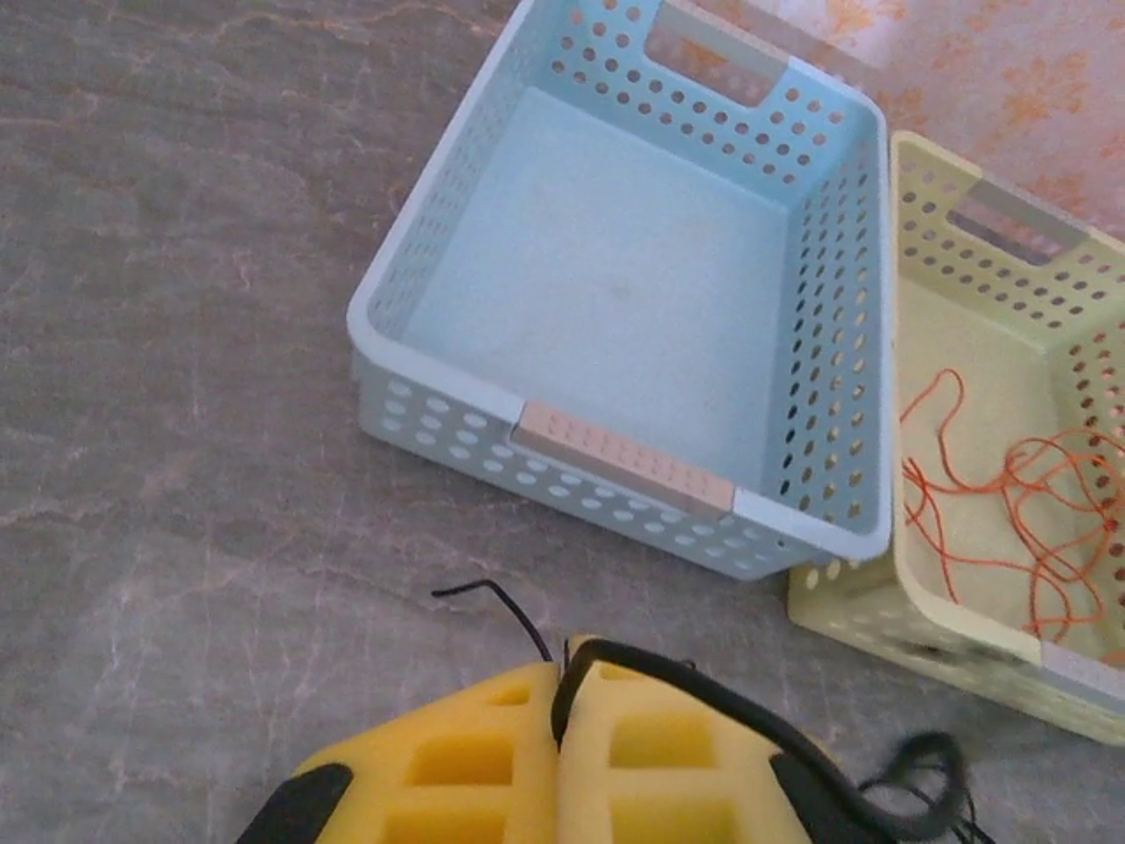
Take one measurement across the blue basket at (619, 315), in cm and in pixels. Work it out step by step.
True size ≈ 20.9 cm
Opposite edges: (421, 177), (890, 359)
Apparent size = √((890 − 421)² + (359 − 177)²) = 503 px
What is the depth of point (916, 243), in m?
0.444
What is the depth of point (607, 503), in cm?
28.3
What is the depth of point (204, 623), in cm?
24.3
